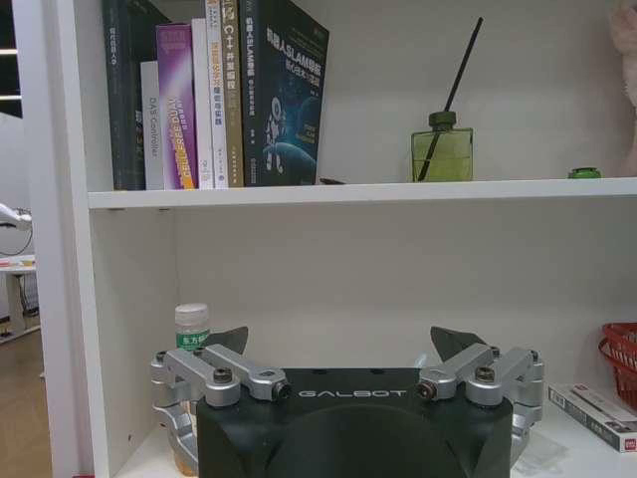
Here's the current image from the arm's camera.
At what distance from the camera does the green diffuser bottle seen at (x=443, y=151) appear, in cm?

18.1 centimeters

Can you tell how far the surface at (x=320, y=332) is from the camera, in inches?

8.3 inches

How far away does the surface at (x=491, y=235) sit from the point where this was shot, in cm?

20.2 centimeters

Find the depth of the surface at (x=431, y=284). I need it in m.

0.206 meters

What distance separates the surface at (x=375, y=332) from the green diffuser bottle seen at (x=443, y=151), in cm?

9.8 centimeters

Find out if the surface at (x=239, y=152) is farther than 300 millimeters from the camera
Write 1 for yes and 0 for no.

0

